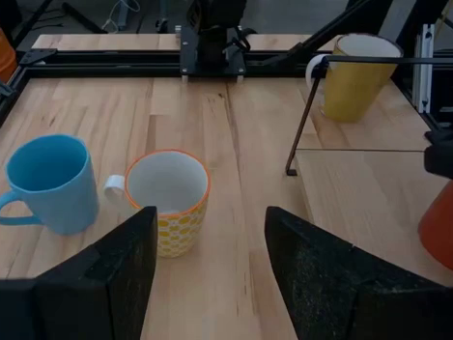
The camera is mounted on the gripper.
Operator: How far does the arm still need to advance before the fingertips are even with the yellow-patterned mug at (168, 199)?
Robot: Roughly 0.213 metres.
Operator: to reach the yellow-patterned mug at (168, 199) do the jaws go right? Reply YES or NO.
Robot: NO.
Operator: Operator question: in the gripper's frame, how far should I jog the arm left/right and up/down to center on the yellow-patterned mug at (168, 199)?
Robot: Left by 0.033 metres, down by 0.091 metres.
